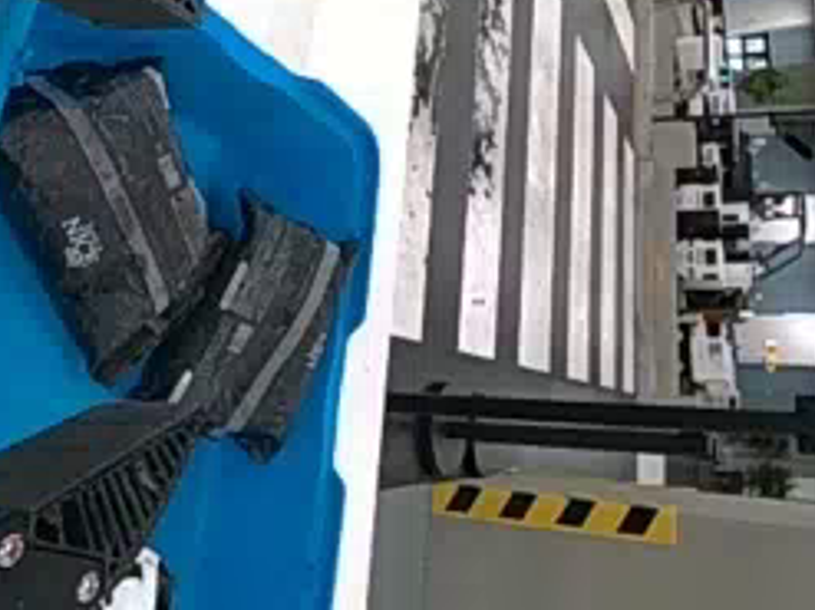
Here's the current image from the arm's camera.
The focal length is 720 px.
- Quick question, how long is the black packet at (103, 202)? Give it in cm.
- 12.9 centimetres.
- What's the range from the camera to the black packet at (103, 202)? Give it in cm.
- 28.9 centimetres.
